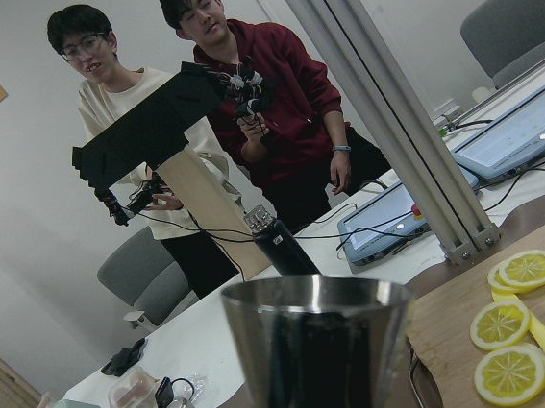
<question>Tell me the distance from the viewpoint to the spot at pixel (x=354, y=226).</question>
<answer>103.7 cm.</answer>
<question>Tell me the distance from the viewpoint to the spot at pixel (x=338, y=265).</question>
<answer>99.2 cm.</answer>
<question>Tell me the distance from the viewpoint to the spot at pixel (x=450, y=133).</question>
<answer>118.7 cm.</answer>
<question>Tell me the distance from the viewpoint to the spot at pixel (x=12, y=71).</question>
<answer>226.6 cm.</answer>
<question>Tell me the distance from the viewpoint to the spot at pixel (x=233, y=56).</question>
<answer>169.5 cm.</answer>
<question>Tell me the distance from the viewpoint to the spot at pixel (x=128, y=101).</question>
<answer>169.8 cm.</answer>
